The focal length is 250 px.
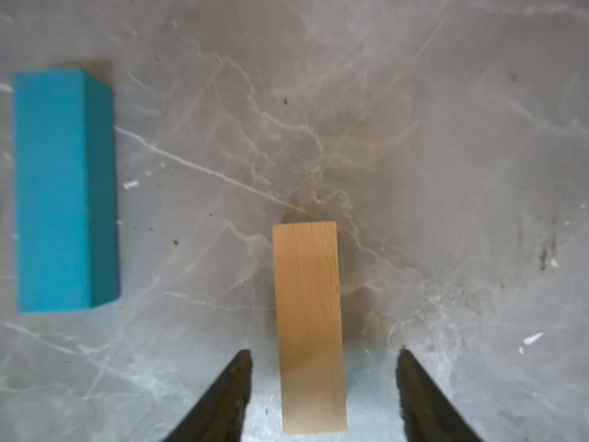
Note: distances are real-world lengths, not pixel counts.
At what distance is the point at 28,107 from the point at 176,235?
7.2 centimetres

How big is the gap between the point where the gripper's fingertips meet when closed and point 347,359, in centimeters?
2.0

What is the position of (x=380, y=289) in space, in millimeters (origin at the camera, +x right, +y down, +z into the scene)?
(39, 28, 107)

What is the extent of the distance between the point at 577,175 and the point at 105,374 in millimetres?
228

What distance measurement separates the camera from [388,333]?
0.11 m

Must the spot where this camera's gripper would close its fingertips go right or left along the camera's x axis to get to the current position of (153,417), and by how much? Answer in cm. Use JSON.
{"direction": "left", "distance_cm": 7.4}

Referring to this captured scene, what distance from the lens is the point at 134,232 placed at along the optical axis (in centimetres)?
12.3

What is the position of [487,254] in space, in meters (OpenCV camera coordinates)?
(0.085, 0.014, 0.101)

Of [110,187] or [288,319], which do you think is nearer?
[288,319]

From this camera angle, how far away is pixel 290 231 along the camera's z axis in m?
0.10

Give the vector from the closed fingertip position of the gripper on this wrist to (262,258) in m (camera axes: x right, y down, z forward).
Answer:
(-0.024, -0.035, 0.020)

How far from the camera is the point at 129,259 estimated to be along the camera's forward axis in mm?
123

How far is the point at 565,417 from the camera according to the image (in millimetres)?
96

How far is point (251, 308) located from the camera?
11.4 centimetres

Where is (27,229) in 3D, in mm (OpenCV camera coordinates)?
(-106, 3, 111)

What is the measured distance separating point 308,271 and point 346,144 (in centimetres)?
5.6

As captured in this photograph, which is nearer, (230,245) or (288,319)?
(288,319)

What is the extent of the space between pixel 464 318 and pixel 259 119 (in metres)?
0.12

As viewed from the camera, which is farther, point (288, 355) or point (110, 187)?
point (110, 187)

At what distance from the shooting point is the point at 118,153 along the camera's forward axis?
12.5cm

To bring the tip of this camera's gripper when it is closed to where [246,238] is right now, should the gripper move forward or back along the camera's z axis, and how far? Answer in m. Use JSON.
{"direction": "forward", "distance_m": 0.021}

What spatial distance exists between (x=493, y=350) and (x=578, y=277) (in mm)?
48

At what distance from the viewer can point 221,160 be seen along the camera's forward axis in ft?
0.39

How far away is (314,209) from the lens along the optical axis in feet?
0.37
